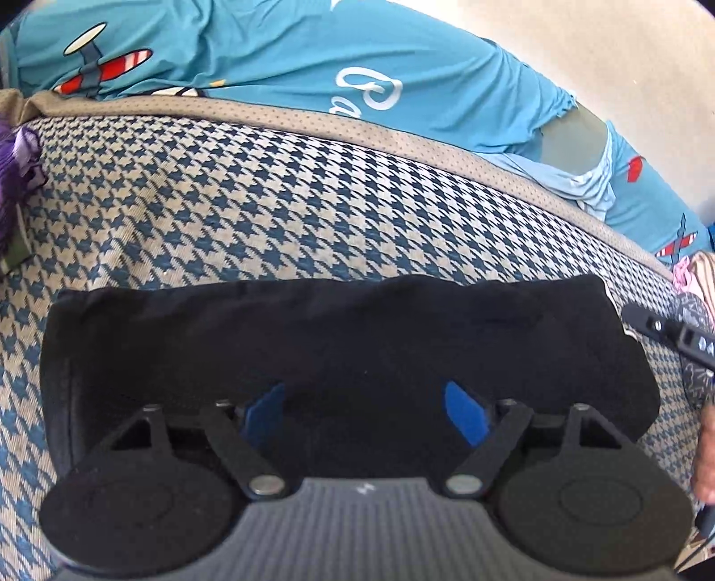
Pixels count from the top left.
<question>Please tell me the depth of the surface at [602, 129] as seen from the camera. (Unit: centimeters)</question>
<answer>I'd say 37.6 cm.</answer>
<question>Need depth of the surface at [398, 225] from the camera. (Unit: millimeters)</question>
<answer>It's about 281 mm away.</answer>
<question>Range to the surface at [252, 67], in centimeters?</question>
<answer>Close to 29.2 cm.</answer>
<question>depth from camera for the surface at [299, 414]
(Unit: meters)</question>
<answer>About 0.164 m from the camera.</answer>
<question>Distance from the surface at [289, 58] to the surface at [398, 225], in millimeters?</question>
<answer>Just about 241 mm.</answer>
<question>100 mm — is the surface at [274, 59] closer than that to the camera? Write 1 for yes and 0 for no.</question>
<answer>0</answer>
